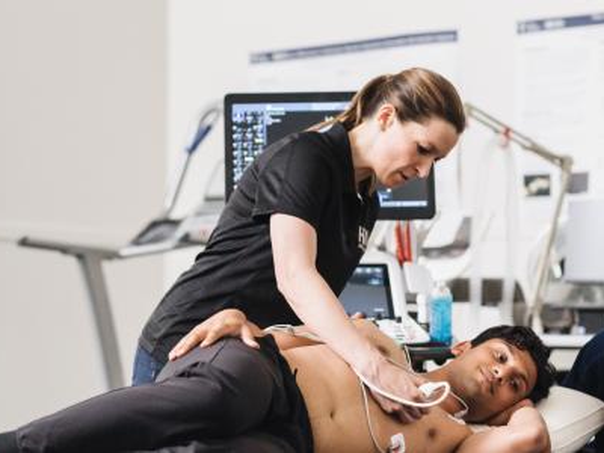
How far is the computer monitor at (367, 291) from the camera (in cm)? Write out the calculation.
Edges: (367, 262), (366, 318)
True size ≈ 13.3 cm
Apparent size = √((367 − 366)² + (318 − 262)²) = 56 px
Focal length ≈ 1180 px
Distance = focal length × true size / apparent size = 1180 × 13.3 / 56 = 280.2 cm
